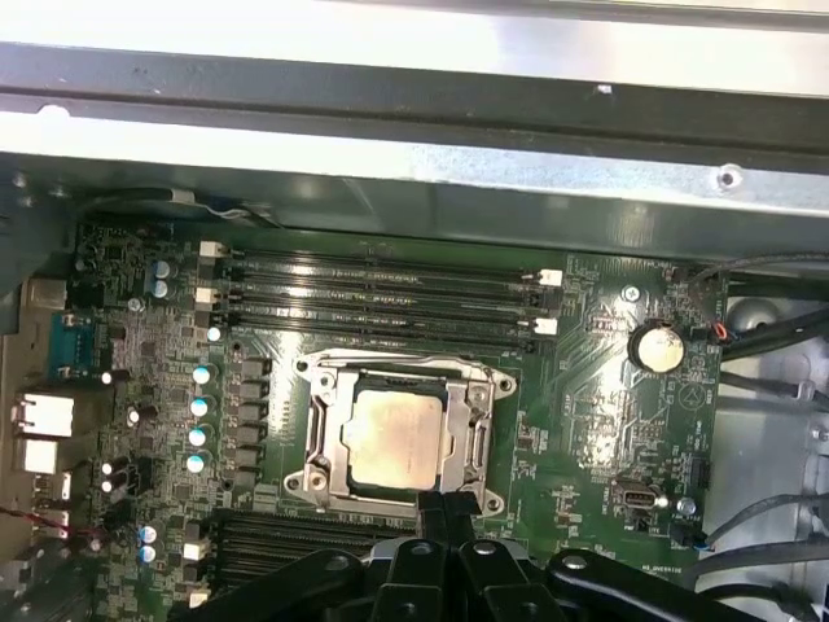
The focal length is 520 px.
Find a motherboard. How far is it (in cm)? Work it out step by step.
Location: (303, 379)
Edges: (111, 419), (710, 441)
Apparent size = √((710 − 111)² + (441 − 419)²) = 599 px
Actual size ≈ 28.5 cm
Distance = focal length × actual size ÷ apparent size = 520 × 28.5 ÷ 599 = 24.7 cm
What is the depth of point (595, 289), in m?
0.236
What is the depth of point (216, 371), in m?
0.244
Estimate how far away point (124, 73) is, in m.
0.088
